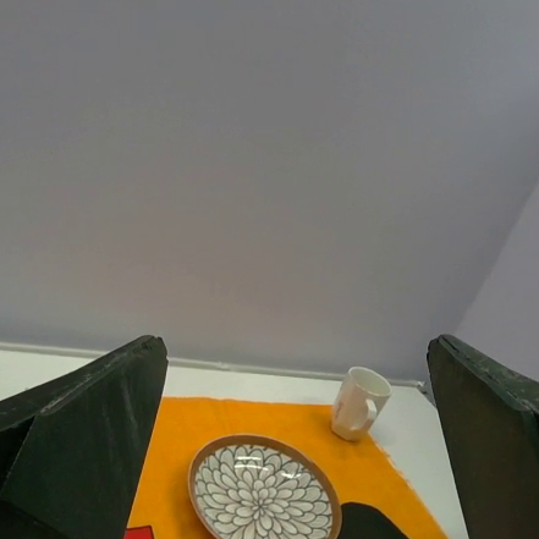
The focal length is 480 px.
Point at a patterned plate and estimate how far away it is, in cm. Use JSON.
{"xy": [262, 498], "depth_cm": 62.9}
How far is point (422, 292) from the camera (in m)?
1.051
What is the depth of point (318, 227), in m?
0.863
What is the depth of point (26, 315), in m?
0.729
